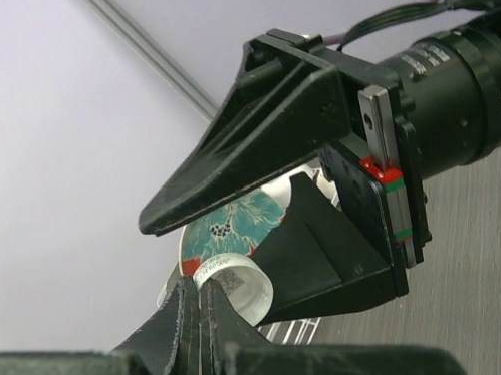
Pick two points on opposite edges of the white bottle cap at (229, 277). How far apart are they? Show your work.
Physical size ≈ 3.1 cm
Endpoints: (205, 261), (270, 304)
Apparent size = √((270 - 205)² + (304 - 261)²) = 78 px
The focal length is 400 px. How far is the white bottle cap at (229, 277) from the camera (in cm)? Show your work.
Distance = focal length × physical size / apparent size = 400 × 3.1 / 78 = 15.9 cm
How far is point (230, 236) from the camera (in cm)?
63.8
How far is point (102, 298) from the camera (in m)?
0.74
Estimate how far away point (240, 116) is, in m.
0.16
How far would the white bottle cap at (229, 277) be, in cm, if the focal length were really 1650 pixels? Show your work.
Distance = focal length × physical size / apparent size = 1650 × 3.1 / 78 = 65.6 cm
